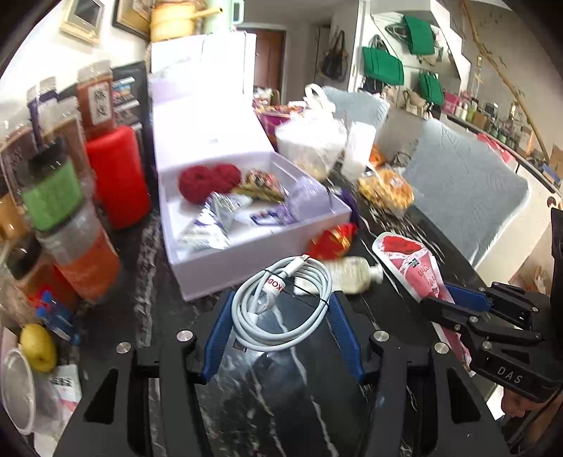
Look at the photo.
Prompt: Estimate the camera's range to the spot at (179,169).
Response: ~32.9 centimeters.

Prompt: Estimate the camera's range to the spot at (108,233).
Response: ~23.9 centimeters.

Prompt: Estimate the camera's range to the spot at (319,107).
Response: ~51.9 centimeters.

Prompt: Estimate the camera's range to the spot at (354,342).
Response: ~7.5 centimeters.

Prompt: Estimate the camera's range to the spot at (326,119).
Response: ~41.8 centimeters.

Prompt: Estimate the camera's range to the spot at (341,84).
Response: ~171.3 centimeters.

